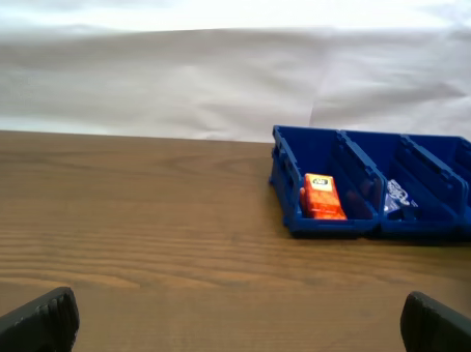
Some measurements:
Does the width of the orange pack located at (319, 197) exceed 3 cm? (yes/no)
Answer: Yes.
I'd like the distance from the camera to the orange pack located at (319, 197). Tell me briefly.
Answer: The distance between the lens and the orange pack located at (319, 197) is 39.6 cm.
